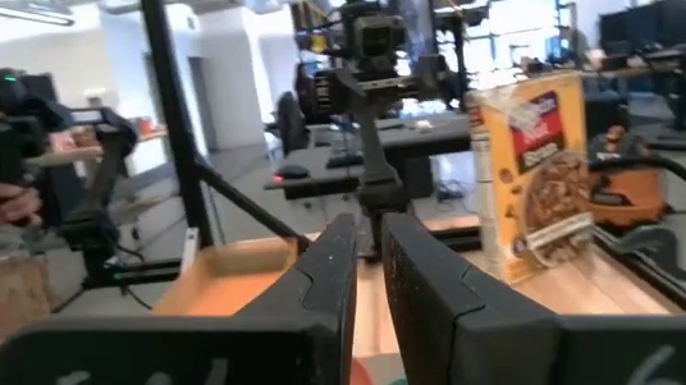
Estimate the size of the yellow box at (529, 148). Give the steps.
Actual size ≈ 30.2 cm
Edge pixels: (522, 81), (543, 269)
Size in pixels = sqrt((543 - 522)^2 + (269 - 81)^2) = 189 px
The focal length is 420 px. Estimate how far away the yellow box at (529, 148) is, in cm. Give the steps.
Distance = focal length * actual size / size in pixels = 420 * 30.2 / 189 = 67.1 cm
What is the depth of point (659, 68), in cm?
430.1
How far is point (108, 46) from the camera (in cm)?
481.0
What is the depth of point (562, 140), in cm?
66.2
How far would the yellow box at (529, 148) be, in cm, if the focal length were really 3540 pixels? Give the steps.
Distance = focal length * actual size / size in pixels = 3540 * 30.2 / 189 = 565.7 cm
